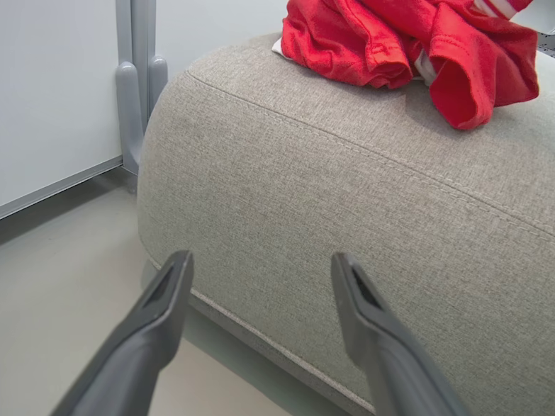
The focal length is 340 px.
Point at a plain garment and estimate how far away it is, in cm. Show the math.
Pixel: (343, 42)
Edges: (300, 65), (535, 65)
Apparent size = 535 - 300 = 235 px
True size ≈ 18.1 cm
Depth = focal length · true size / apparent size = 340 · 18.1 / 235 = 26.2 cm
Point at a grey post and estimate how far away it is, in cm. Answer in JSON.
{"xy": [135, 85], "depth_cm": 56.5}
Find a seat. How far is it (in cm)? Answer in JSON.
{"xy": [435, 248], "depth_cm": 23.2}
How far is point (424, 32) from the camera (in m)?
0.25
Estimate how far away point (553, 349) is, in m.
0.22
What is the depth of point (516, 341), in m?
0.23
